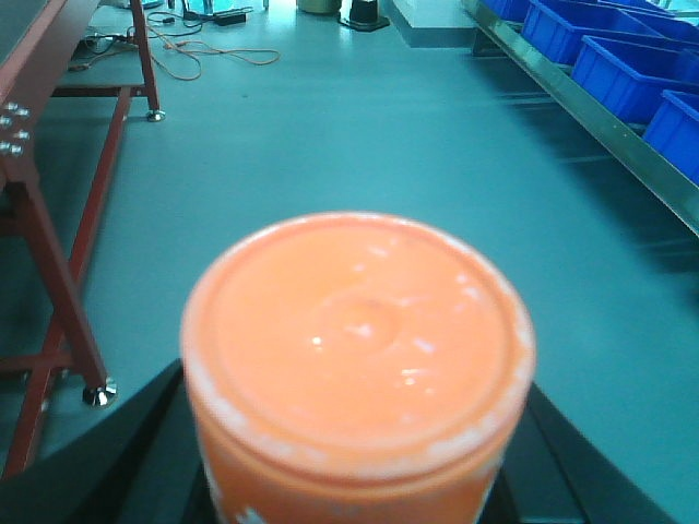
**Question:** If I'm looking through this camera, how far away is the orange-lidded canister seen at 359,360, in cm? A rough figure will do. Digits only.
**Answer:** 8

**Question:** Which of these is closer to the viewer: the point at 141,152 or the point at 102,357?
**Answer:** point at 102,357

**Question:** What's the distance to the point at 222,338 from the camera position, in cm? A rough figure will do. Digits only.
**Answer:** 8

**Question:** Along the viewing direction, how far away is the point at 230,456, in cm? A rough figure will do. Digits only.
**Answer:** 8

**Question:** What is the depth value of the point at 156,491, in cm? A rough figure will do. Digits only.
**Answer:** 9

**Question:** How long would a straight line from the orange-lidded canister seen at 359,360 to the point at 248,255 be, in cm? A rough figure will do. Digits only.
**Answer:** 3

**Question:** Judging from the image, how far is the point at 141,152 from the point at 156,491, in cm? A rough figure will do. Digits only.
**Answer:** 212

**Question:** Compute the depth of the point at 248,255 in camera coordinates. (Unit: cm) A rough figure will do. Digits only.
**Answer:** 9

